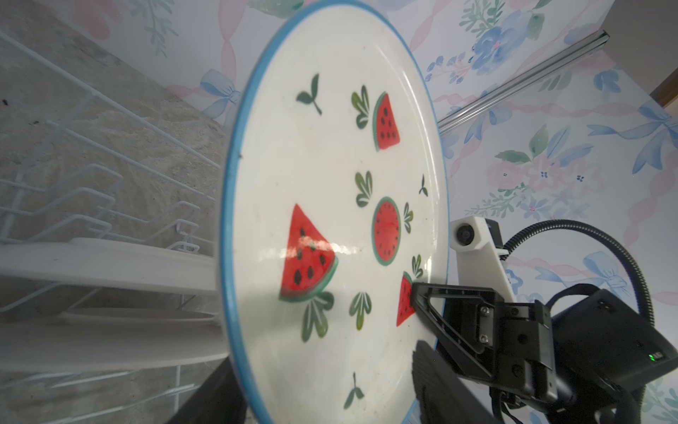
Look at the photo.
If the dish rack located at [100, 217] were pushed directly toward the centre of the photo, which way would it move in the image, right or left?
Right

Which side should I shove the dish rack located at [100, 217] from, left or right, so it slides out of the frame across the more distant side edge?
Left

